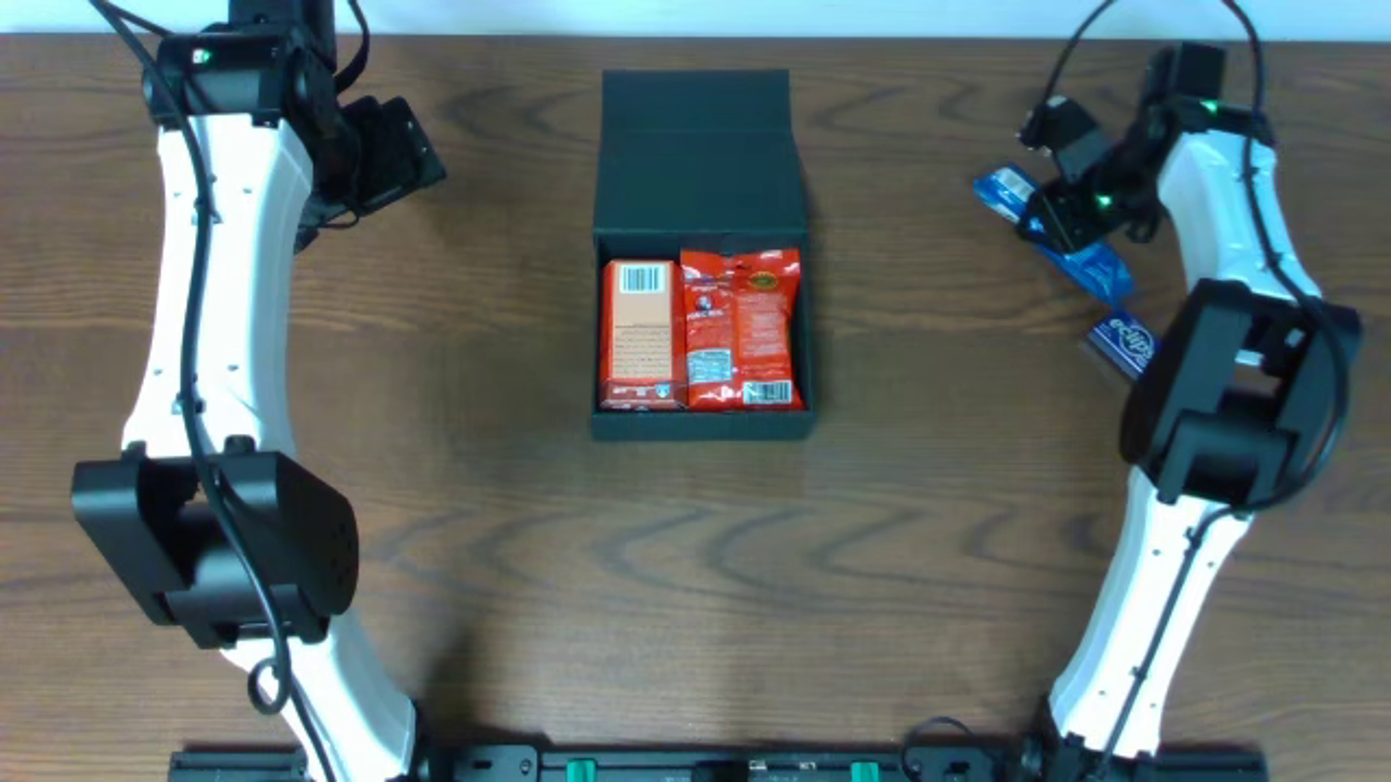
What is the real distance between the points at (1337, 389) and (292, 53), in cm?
61.0
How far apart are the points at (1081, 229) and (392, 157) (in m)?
0.591
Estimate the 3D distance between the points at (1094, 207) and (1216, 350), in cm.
32.5
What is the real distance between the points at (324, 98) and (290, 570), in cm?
26.2
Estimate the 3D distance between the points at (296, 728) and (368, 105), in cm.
41.6
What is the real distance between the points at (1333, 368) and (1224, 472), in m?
0.084
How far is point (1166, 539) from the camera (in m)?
0.619
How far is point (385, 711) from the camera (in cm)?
65.1
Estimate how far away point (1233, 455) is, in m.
0.592
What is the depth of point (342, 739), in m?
0.611
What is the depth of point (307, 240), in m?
0.742
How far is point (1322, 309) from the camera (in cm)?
57.1
